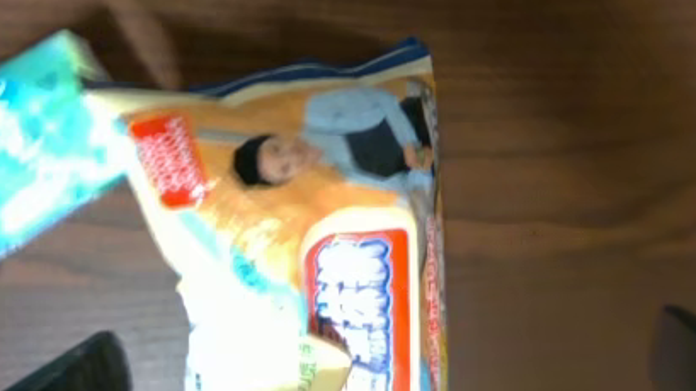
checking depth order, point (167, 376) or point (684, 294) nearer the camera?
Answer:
point (167, 376)
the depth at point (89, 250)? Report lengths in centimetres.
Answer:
22.1
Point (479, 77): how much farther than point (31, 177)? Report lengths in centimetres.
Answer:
5.6
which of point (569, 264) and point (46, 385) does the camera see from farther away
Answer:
point (569, 264)
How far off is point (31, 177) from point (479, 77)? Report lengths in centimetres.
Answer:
17.8
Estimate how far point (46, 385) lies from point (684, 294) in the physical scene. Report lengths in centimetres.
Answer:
28.6
